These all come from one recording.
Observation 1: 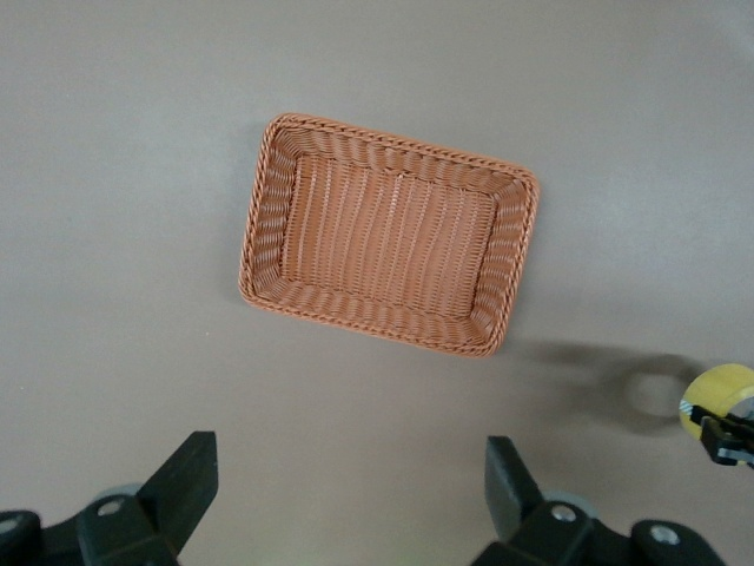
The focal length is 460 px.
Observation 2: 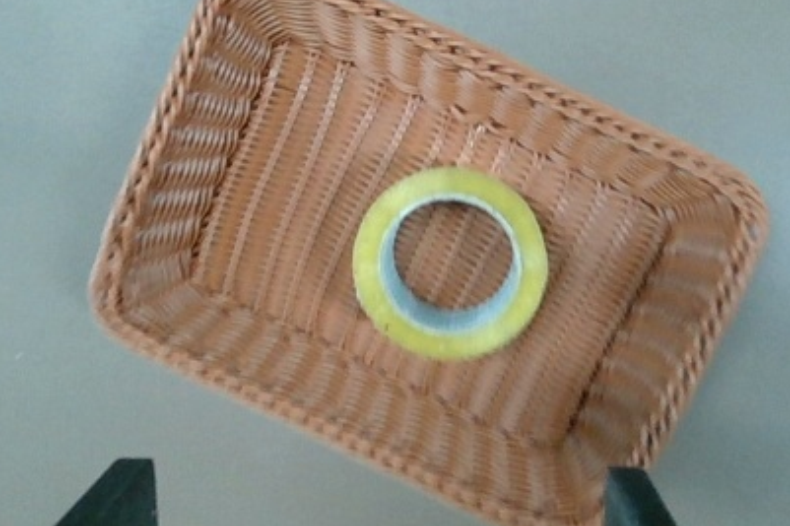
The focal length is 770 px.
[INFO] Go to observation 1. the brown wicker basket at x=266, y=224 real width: 24.3 centimeters.
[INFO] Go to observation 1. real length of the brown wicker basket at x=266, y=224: 34.3 centimeters.
